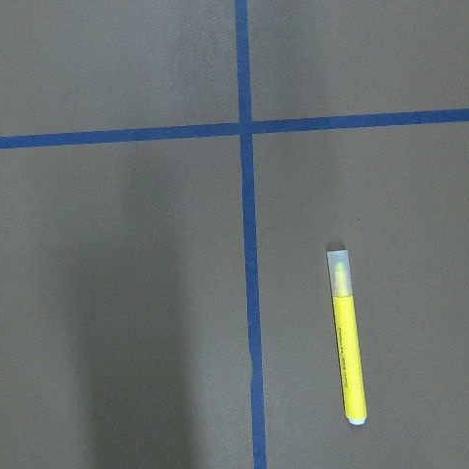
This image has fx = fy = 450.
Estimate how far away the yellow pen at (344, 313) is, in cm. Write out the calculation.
True span ≈ 13.7 cm
Opposite edges: (337, 250), (357, 425)
Span in the image = √((357 − 337)² + (425 − 250)²) = 176 px
Distance = focal length × true span / span in the image = 450 × 13.7 / 176 = 35.0 cm
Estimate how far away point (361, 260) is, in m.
0.362
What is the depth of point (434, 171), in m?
0.359
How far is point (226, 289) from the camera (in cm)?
36.9
